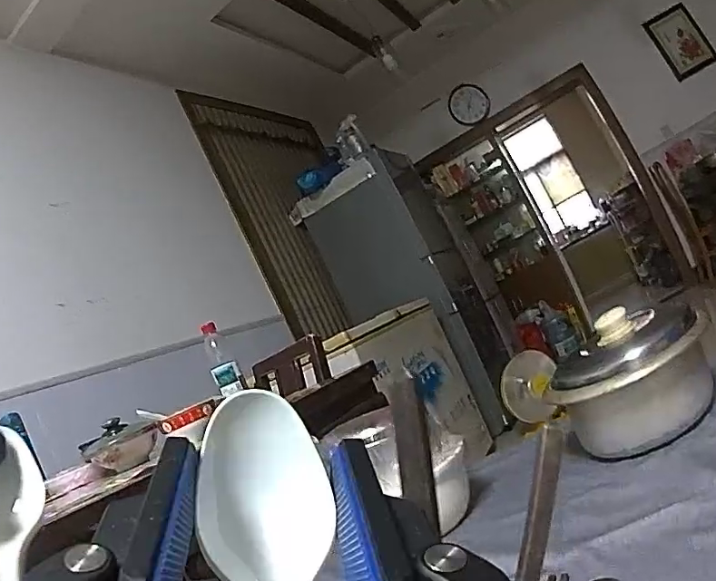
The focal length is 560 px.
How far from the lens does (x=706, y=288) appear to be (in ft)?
11.95

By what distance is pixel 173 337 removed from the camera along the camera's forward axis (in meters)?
2.15

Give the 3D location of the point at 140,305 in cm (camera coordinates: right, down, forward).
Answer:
(-85.1, 5.9, 207.5)

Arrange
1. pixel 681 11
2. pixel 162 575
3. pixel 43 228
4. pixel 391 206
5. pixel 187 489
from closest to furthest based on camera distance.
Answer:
pixel 162 575 → pixel 187 489 → pixel 43 228 → pixel 391 206 → pixel 681 11

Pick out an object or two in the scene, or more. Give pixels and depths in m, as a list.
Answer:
- lidded pot (634, 384): 0.509 m
- white spoon (267, 502): 0.115 m

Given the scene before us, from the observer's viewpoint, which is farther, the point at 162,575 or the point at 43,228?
the point at 43,228

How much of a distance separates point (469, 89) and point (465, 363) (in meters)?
2.79

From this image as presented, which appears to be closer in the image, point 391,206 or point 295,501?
point 295,501

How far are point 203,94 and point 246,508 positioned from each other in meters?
3.63

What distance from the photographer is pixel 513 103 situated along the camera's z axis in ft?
15.12

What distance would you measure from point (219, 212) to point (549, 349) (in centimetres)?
277.8

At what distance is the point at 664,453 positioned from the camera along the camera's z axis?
494 mm

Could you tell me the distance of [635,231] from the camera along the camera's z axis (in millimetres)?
4557

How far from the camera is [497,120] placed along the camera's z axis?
4.69 meters

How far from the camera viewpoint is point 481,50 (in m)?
4.60

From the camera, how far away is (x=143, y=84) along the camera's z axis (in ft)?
9.17

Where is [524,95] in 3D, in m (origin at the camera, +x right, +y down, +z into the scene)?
(1.506, -1.689, 4.555)

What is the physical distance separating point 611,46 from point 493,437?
3450 millimetres
